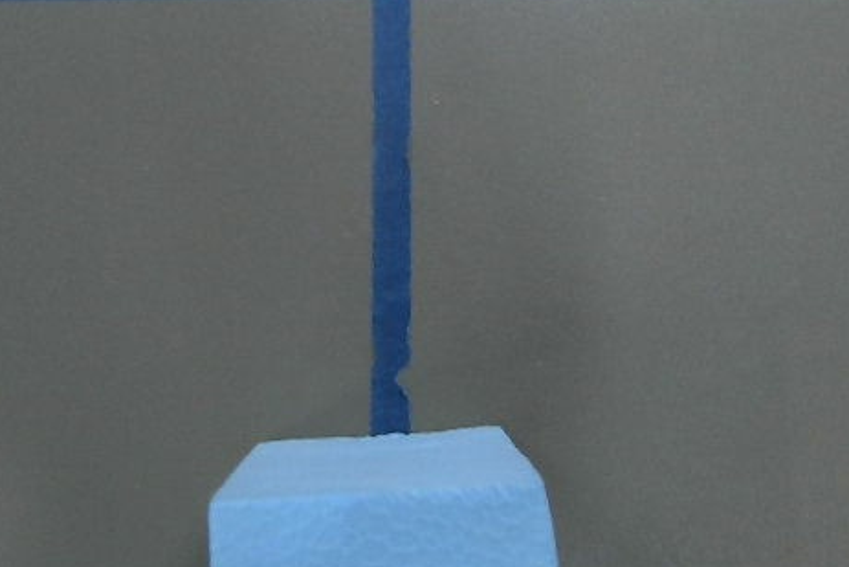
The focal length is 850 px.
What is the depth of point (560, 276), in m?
0.211
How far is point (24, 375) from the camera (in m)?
0.214
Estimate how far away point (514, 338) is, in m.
0.210
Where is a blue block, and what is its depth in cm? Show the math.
Location: (385, 540)
Edge pixels: (211, 538), (552, 538)
Apparent span = 552 - 211 = 341 px
Real span ≈ 5.9 cm
Depth = focal length × real span / apparent span = 850 × 5.9 / 341 = 14.7 cm
